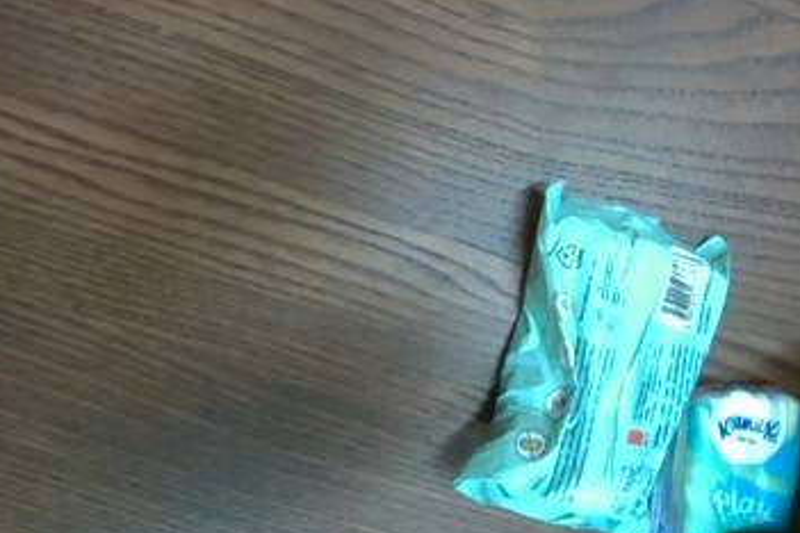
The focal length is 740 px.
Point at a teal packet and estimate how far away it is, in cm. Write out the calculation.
Location: (623, 288)
Edge pixels: (550, 521), (645, 217)
Apparent size = sqrt((645 - 550)**2 + (521 - 217)**2) = 318 px
True size ~ 11.9 cm
Depth = focal length * true size / apparent size = 740 * 11.9 / 318 = 27.7 cm
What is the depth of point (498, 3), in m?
0.275
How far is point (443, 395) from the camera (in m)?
0.295
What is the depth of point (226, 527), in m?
0.297
